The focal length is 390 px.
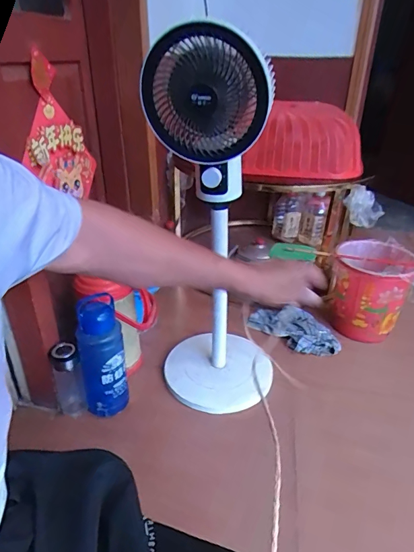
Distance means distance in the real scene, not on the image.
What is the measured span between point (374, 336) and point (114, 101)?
1054 millimetres

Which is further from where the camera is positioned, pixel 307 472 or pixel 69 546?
pixel 307 472

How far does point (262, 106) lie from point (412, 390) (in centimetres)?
90.3

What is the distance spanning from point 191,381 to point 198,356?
83mm

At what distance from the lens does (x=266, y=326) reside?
1.280 meters

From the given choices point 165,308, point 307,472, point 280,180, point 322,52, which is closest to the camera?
point 307,472

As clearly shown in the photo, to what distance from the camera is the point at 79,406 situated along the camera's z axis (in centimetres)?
99.2

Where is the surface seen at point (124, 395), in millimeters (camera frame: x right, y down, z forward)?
(-208, 303, 990)

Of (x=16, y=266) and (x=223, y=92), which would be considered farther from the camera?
(x=223, y=92)

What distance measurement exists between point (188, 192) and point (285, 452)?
40.15 inches

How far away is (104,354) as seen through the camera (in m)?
0.879

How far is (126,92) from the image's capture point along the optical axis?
1.117m

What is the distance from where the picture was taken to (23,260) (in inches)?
13.68

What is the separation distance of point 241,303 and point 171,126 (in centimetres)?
77.7

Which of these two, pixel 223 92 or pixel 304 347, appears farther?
pixel 304 347

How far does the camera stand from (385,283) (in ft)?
3.628

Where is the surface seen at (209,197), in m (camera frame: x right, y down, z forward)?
(0.006, -0.161, 0.804)

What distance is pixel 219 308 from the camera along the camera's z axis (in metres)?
1.037

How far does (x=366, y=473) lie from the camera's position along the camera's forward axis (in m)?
0.860

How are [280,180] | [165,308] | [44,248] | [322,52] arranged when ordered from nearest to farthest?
[44,248] < [280,180] < [165,308] < [322,52]

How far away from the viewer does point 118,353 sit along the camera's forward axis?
90.3cm

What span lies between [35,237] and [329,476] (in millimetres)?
827

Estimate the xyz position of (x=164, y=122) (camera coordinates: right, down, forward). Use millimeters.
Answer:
(-77, -277, 713)
